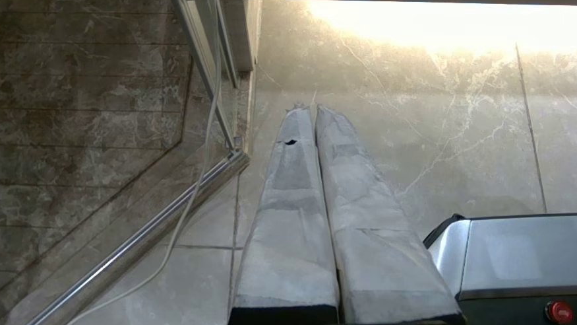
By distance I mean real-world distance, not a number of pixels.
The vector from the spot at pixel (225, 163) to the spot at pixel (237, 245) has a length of 15 centimeters.
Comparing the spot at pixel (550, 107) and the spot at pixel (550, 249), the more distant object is the spot at pixel (550, 107).
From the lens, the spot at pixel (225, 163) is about 81 centimeters away.
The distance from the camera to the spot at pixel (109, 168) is 81 centimeters.
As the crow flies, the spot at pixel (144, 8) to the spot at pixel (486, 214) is 84 centimeters.
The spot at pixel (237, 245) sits 79 centimeters from the camera.
